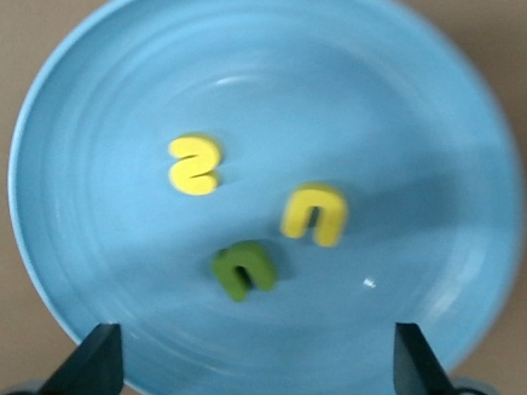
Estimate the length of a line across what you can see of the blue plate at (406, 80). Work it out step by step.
Real span ≈ 19.4 cm
Edge pixels: (9, 196), (523, 196)
Apparent span = 523 − 9 = 514 px
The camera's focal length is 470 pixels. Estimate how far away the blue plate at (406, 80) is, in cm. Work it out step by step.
Depth = focal length × real span / apparent span = 470 × 19.4 / 514 = 17.7 cm
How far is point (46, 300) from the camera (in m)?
0.195
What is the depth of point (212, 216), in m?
0.200
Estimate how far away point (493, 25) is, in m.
0.172
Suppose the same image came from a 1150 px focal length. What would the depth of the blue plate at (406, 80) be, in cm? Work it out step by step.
Depth = focal length × real span / apparent span = 1150 × 19.4 / 514 = 43.4 cm
